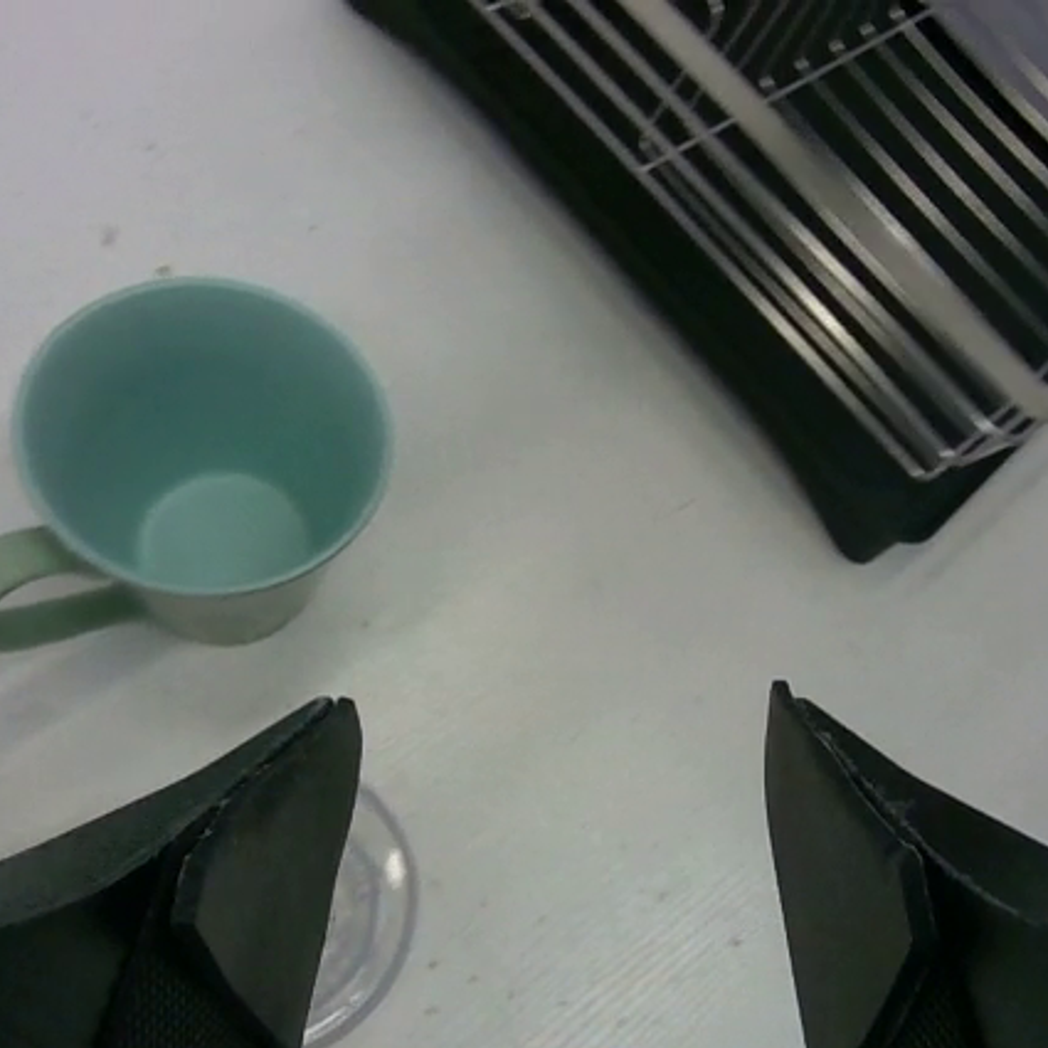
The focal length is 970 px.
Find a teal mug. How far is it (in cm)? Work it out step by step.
Location: (203, 430)
Opposite edges: (130, 617), (259, 289)
Size in the image = √((259 − 130)² + (617 − 289)²) = 352 px
Real size ≈ 12.3 cm
Depth = focal length × real size / size in the image = 970 × 12.3 / 352 = 33.9 cm
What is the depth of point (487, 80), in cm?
44.9
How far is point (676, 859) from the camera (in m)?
0.40
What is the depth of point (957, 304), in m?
0.34
